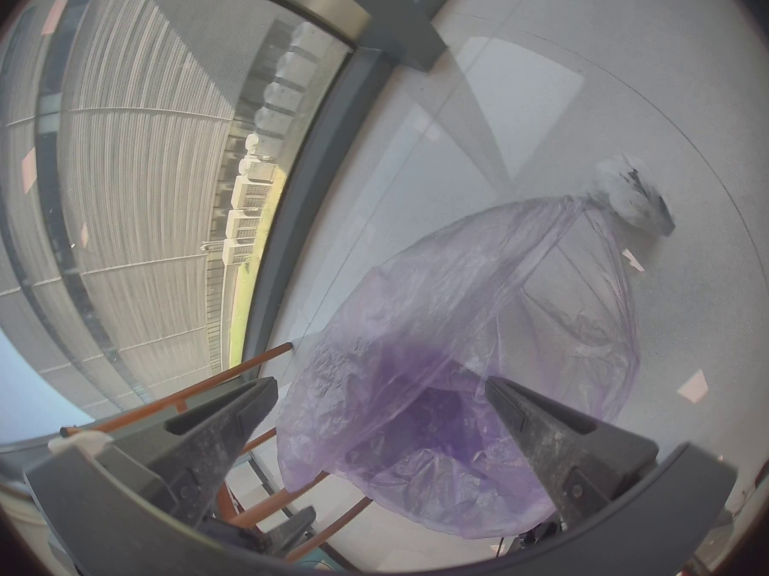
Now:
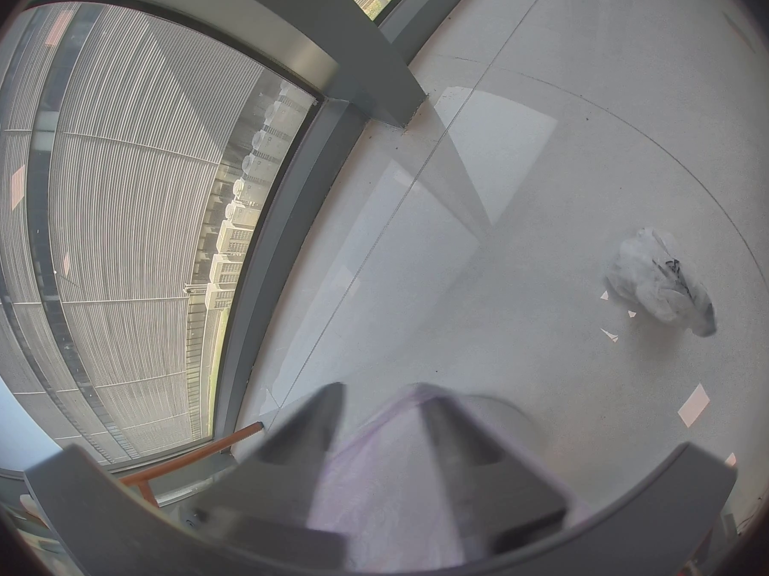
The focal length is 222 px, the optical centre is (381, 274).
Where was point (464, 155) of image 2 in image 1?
[475, 95]
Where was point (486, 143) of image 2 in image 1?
[494, 86]
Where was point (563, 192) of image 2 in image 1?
[554, 125]
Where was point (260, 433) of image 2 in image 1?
[289, 352]
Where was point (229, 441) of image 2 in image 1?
[260, 359]
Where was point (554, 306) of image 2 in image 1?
[545, 212]
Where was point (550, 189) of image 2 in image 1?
[543, 122]
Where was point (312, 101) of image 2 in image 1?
[342, 50]
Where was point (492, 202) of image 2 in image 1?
[497, 131]
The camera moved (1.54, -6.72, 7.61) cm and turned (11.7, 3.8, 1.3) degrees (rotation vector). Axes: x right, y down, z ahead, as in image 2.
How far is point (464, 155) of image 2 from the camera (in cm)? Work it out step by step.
In image 1: (475, 95)
Lens distortion: too large to triangulate
Depth ≈ 23.9 cm
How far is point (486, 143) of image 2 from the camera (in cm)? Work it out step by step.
In image 1: (494, 86)
Lens distortion: too large to triangulate
Depth ≈ 22.4 cm
